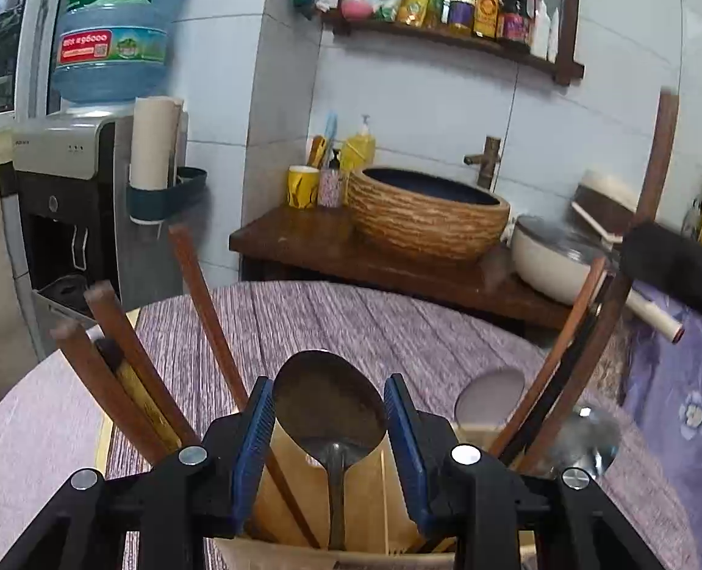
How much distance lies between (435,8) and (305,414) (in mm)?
1077

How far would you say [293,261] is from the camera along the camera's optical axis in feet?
2.482

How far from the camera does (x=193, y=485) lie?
0.067 meters

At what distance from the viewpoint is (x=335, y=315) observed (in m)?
0.531

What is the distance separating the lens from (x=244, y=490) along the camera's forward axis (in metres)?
0.072

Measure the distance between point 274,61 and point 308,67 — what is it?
23.2 cm

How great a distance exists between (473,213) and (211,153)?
1.882 feet

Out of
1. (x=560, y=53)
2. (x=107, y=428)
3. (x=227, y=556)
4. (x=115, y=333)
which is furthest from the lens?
(x=560, y=53)

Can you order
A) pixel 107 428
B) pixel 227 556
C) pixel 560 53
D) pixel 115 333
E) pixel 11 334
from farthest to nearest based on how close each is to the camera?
1. pixel 560 53
2. pixel 11 334
3. pixel 107 428
4. pixel 227 556
5. pixel 115 333

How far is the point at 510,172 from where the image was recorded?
1.019m

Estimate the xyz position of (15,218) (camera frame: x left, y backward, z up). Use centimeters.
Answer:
(77.2, -59.5, 15.9)

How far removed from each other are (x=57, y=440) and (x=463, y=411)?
34.1 centimetres

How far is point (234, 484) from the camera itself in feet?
0.231

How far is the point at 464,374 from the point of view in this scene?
1.503 ft

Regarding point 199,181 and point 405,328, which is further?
point 199,181

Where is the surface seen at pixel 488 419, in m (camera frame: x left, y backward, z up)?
(-0.065, -0.159, -0.063)

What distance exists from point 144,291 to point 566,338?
818mm

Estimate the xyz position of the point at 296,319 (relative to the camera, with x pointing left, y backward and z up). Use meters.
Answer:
(0.074, -0.503, -0.047)

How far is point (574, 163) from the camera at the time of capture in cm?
95.8

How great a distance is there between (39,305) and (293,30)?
93.0 cm

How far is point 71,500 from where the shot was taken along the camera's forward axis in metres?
0.052

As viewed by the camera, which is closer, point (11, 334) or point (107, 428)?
point (107, 428)

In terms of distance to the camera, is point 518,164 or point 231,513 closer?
point 231,513
